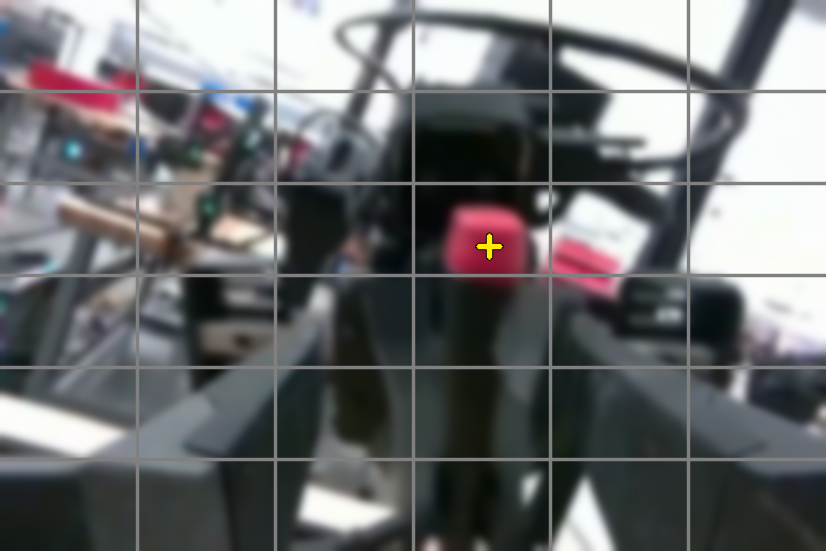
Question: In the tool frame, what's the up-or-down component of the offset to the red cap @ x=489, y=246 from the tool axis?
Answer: 22 mm up in the tool frame.

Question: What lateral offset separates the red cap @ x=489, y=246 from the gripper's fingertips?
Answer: 7 mm right, more or less.

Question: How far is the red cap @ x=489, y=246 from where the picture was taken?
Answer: Around 99 mm.

